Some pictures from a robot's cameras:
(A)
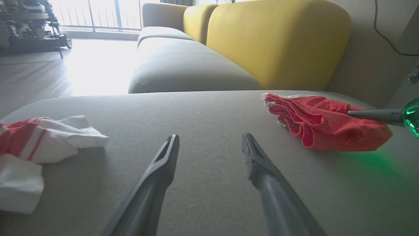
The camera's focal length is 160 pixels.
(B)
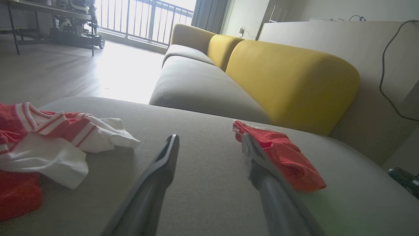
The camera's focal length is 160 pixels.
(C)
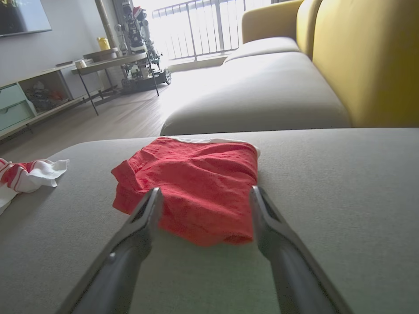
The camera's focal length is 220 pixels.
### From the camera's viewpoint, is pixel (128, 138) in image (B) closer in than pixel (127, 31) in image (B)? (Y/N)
Y

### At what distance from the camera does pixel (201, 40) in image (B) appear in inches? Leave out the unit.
95.0

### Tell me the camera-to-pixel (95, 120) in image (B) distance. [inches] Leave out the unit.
11.5

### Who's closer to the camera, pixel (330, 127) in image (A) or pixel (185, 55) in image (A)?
pixel (330, 127) in image (A)

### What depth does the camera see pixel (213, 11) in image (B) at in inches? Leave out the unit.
118.4

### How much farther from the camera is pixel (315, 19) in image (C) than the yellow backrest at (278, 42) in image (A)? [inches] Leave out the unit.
23.9

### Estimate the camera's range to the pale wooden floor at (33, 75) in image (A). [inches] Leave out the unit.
49.6

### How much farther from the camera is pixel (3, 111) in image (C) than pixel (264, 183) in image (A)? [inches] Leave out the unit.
61.6

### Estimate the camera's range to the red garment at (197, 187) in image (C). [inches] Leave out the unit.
8.8

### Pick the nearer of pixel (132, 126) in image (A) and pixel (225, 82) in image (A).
pixel (132, 126) in image (A)

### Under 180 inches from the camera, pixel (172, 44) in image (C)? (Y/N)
Y

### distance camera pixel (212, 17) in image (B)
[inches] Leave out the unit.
120.0

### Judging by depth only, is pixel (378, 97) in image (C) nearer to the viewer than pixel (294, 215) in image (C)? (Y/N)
N

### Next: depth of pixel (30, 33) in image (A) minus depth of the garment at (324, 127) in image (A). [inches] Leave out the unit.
61.1

